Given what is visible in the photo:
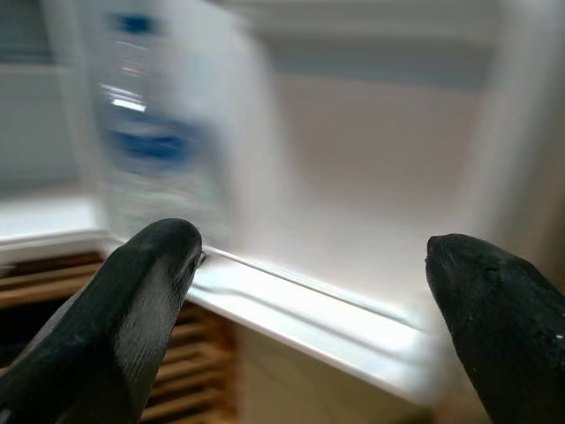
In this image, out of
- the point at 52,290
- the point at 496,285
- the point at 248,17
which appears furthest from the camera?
the point at 52,290

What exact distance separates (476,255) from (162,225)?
74 millimetres

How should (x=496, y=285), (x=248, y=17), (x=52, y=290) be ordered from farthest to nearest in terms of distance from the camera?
(x=52, y=290) → (x=248, y=17) → (x=496, y=285)

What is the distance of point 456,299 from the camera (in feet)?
0.273

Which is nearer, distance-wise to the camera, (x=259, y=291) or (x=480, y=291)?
(x=480, y=291)

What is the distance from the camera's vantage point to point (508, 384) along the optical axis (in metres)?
0.067

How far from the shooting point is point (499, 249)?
0.079 metres

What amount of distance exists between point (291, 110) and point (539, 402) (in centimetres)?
22.4

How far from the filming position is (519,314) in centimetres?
6.4

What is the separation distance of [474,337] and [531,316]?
0.057 feet

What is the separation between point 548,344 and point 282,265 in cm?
25.9

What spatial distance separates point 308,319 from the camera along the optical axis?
26.7 cm

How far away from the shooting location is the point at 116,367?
0.061 m

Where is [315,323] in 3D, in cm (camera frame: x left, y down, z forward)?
(-2.4, 8.5, 26.3)

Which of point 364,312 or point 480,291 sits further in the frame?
point 364,312

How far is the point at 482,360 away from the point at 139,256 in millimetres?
74

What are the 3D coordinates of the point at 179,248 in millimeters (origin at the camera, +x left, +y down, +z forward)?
(25, 10, 87)

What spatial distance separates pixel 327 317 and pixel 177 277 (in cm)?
20.2

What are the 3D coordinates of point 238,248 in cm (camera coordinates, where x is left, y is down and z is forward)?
(4.0, 3.7, 32.7)

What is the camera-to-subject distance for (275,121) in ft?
0.870

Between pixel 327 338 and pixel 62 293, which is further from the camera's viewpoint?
pixel 62 293

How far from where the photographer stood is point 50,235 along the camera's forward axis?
0.458 m

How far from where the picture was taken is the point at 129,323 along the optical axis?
0.204 ft
